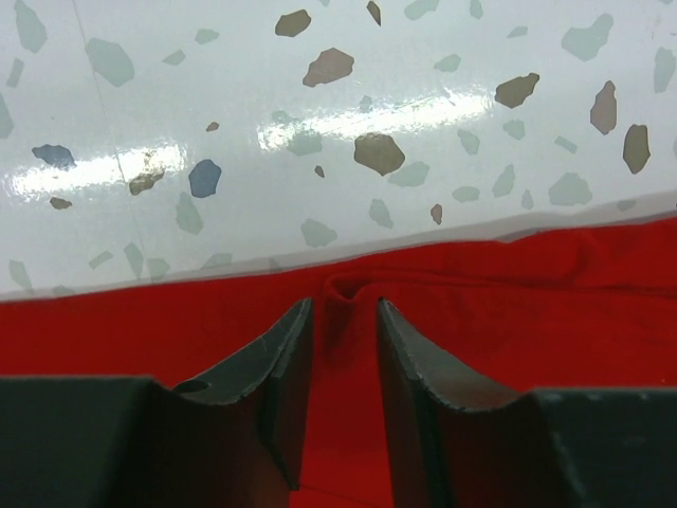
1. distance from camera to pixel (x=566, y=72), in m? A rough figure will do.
0.17m
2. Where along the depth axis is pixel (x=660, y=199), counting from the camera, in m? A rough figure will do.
0.18m
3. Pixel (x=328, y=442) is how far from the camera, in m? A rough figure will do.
0.18m
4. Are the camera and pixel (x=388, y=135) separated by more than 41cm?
no
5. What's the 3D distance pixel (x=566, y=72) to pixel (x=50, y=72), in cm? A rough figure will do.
20cm
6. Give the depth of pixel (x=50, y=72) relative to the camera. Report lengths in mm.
154mm
